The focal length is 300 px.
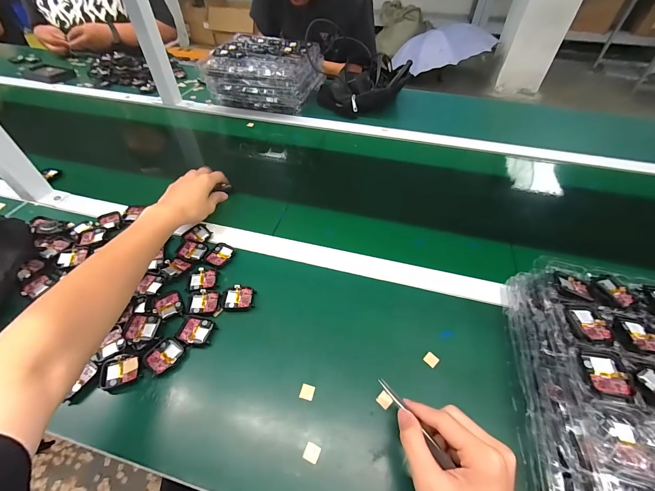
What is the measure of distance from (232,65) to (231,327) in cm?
68.6

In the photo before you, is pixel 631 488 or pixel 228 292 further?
pixel 228 292

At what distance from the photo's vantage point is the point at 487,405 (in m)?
0.35

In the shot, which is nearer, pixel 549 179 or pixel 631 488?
pixel 631 488

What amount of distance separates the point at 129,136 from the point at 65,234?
4.312ft

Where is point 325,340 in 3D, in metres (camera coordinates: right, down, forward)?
(-0.002, 0.127, 0.401)

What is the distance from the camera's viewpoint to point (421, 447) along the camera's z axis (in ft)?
0.89

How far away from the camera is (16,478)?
199mm

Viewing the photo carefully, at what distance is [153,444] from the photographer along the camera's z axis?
33.2cm

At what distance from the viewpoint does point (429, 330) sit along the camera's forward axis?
0.40 m

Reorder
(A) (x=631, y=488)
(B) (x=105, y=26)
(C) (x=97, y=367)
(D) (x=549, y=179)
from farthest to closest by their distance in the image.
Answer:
(D) (x=549, y=179)
(B) (x=105, y=26)
(C) (x=97, y=367)
(A) (x=631, y=488)

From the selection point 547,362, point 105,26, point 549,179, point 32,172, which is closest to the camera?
point 547,362

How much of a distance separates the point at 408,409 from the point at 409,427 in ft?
0.08

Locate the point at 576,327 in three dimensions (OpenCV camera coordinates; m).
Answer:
(0.267, 0.088, 0.321)

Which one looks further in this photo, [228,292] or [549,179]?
[549,179]

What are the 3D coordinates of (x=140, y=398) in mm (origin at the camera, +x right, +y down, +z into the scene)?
(-223, 182, 356)

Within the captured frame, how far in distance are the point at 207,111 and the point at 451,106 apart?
1.79 m

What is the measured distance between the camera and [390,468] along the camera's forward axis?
312mm

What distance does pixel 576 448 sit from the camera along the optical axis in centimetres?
27.0

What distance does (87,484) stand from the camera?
2.896 feet

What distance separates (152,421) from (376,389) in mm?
262

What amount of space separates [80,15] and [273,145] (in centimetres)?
98.5

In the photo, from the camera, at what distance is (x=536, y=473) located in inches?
11.57
